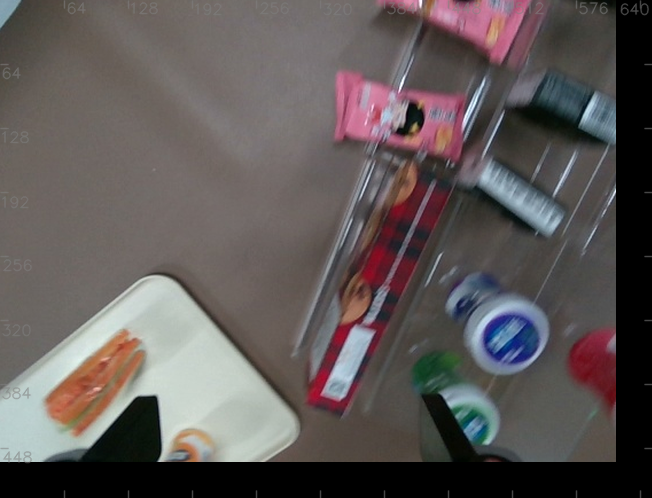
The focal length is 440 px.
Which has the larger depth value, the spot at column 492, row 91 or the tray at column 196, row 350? The tray at column 196, row 350.
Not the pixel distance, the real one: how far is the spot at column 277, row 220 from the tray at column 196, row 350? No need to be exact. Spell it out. Eighteen centimetres.
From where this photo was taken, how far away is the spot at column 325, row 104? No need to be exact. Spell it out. Forty-five centimetres.
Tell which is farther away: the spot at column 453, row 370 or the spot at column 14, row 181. The spot at column 14, row 181.
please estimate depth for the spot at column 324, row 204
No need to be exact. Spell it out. Forty-seven centimetres.
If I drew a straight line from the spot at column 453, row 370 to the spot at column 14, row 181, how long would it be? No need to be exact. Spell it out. Forty-nine centimetres.
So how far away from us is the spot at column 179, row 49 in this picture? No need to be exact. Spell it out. Forty-five centimetres.
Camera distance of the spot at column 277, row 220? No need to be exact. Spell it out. Forty-eight centimetres.
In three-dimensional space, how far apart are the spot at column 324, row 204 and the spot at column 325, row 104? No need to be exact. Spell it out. Ten centimetres.
